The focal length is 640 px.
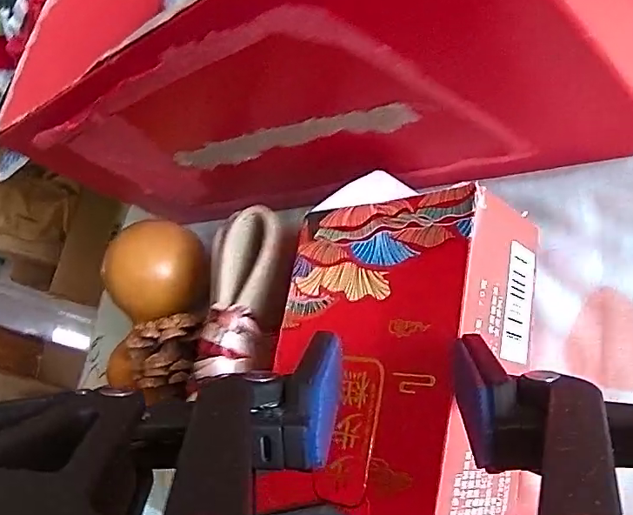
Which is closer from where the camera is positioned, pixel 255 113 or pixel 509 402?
pixel 509 402

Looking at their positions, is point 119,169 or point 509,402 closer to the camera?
point 509,402

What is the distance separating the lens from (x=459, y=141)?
0.673 ft

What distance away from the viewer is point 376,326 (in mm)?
174

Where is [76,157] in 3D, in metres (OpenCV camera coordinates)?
(-0.117, -0.046, 0.299)

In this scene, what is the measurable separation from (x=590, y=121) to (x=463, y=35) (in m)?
0.05

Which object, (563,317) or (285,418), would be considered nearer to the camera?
(285,418)

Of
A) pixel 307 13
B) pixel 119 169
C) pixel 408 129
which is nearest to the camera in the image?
pixel 307 13

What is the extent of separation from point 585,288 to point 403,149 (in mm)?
77

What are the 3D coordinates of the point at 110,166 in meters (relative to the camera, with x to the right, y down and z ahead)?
(-0.099, -0.041, 0.297)

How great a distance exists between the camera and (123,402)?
0.299 ft

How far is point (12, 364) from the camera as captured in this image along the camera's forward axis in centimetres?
241.7

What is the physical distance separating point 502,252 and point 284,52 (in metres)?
0.08

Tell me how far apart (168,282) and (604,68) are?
0.23 metres

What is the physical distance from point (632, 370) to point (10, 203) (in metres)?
1.34

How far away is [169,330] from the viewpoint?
0.925 feet

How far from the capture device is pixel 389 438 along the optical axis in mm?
161

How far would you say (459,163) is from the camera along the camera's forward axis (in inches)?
8.72

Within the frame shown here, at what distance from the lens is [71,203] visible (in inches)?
54.23

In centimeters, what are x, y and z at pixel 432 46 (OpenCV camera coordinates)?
(2.9, -5.3, 15.7)

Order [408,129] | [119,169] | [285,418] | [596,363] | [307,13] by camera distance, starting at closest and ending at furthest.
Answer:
[285,418]
[307,13]
[596,363]
[408,129]
[119,169]

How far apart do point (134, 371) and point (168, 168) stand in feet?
0.33

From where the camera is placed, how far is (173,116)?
8.88 inches
